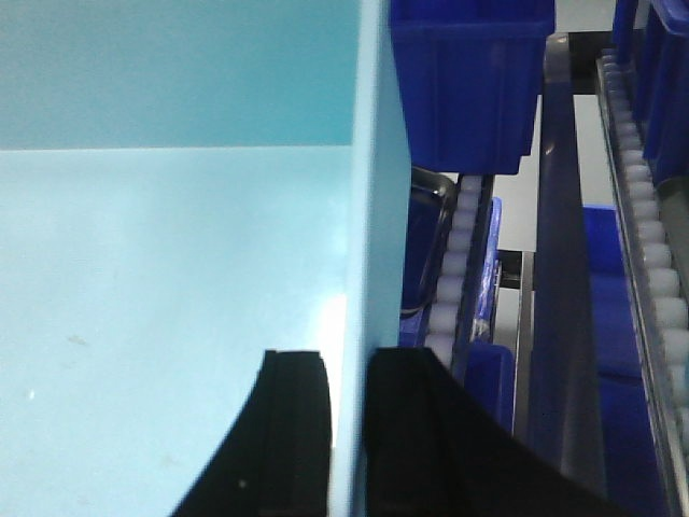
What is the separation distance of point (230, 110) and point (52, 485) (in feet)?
0.533

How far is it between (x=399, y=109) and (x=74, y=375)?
0.169m

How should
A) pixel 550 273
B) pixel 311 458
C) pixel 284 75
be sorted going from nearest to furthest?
pixel 311 458 < pixel 284 75 < pixel 550 273

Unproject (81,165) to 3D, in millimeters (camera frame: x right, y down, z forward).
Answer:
(-124, -36, 254)

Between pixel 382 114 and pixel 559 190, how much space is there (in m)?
0.463

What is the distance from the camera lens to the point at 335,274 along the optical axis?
22.3 cm

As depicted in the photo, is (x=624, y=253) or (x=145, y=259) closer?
(x=145, y=259)

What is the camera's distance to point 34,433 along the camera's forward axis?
214 mm

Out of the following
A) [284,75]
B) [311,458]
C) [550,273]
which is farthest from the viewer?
[550,273]

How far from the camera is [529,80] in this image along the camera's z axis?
52.5 centimetres

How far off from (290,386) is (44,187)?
206 millimetres

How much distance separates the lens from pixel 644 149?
595 mm

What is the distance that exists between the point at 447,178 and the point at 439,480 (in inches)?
22.94

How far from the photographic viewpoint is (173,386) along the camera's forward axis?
0.690 ft

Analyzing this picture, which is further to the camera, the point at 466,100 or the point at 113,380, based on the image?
the point at 466,100

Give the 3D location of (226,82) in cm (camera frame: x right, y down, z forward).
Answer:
(-4.7, -6.4, 21.6)

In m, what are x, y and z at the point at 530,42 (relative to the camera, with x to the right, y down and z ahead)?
(0.171, -0.182, 0.494)

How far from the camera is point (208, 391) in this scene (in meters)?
0.207

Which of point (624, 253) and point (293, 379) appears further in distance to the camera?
point (624, 253)

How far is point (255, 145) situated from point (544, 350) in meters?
0.277

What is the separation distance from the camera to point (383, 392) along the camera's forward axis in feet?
0.338

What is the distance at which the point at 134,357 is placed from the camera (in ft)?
0.720

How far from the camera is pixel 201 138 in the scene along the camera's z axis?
24.6 centimetres
